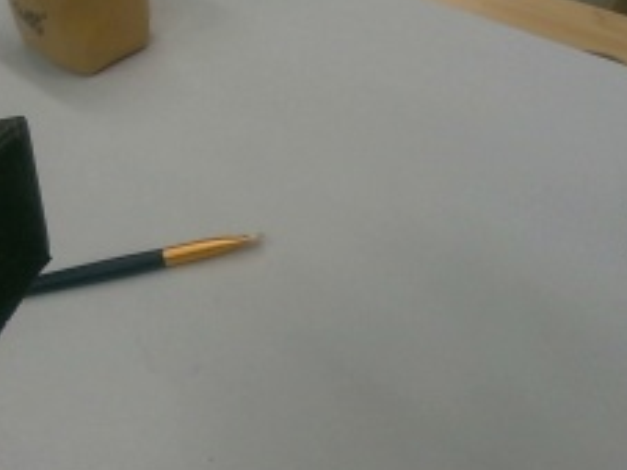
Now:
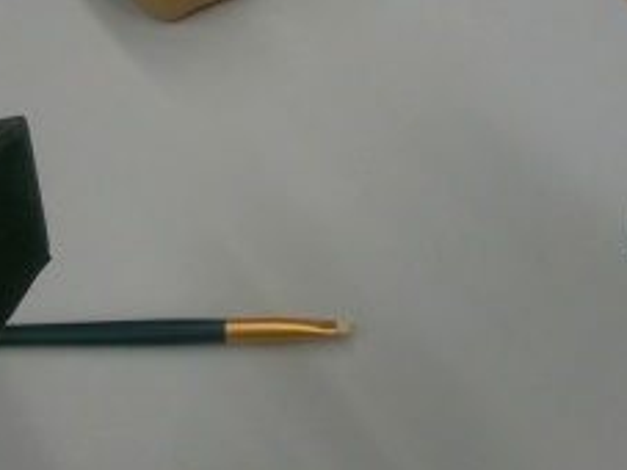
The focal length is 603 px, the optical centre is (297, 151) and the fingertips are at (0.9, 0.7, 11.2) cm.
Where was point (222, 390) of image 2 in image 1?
[168, 298]
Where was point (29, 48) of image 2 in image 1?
out of view
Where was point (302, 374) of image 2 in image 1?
[230, 279]
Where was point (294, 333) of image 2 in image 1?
[216, 248]
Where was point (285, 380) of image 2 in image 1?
[218, 285]
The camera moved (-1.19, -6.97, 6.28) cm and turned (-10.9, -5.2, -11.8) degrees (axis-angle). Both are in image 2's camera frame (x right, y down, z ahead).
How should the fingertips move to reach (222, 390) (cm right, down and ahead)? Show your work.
Match in image 1: (168, 298)
Lens distortion: small
Without the rotation = (168, 298) rotated by (10.9, 5.2, 11.8) degrees = (212, 157)
Parallax in y = 157 - 390 = -233 px
Pixels from centre = 157 - 151 = 6 px
Depth = (focal length * move down - pixels from centre * move ahead) / parallax = (603 * (-6.97) - 6 * 6.28) / (-233) = (-4202.91 - 37.68) / (-233) = -4240.59 / (-233) = 18.2 cm
Right of the camera = (x - centre x) * depth / focal length = (222 - 297) * 18.2 / 603 = -2.3 cm
Down from the camera = (y - centre y) * depth / focal length = (390 - 151) * 18.2 / 603 = 7.2 cm
From the fingertips = (right, down, depth) - fingertips = (-2.3, 7.2, 18.2) - (0.9, 0.7, 11.2) = (-3.2, 6.5, 7.0) cm
Between the fingers? no
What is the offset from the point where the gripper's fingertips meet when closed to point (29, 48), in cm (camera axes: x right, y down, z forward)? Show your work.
Match in image 1: out of view, so can't triangulate
Depth ≈ 26.1 cm
Right of the camera = (x - centre x) * depth / focal length = (29 - 297) * 26.1 / 603 = -11.6 cm
Down from the camera = (y - centre y) * depth / focal length = (48 - 151) * 26.1 / 603 = -4.5 cm
From the fingertips = (right, down, depth) - fingertips = (-11.6, -4.5, 26.1) - (0.9, 0.7, 11.2) = (-12.5, -5.2, 14.9) cm
Between the fingers? no
